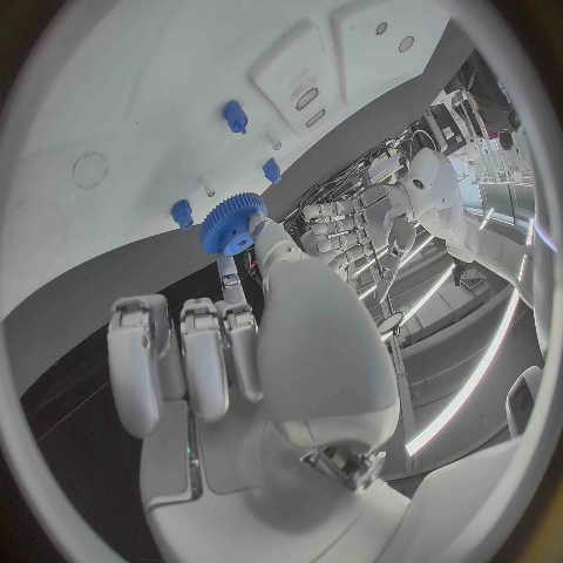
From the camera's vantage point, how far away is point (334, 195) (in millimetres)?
590

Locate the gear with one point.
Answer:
(233, 224)

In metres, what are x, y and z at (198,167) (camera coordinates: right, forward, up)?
(-0.069, 0.117, 0.081)

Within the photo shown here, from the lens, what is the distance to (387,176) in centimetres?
66.8

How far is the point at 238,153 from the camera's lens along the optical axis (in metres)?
0.14

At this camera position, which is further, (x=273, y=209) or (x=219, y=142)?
(x=273, y=209)

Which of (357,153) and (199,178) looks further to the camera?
(357,153)

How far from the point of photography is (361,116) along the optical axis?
18.7 centimetres

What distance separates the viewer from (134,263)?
0.16m

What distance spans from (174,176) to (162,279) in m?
0.26

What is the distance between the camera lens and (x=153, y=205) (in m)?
0.11

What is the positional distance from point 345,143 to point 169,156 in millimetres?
332

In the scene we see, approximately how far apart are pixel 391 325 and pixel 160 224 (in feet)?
3.04

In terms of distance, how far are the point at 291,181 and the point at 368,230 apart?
0.18 meters

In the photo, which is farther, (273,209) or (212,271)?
(212,271)

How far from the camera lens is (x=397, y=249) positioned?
17.8cm

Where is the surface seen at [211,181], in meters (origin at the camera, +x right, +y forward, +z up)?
(-0.068, 0.146, 0.085)

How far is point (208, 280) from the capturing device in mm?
745
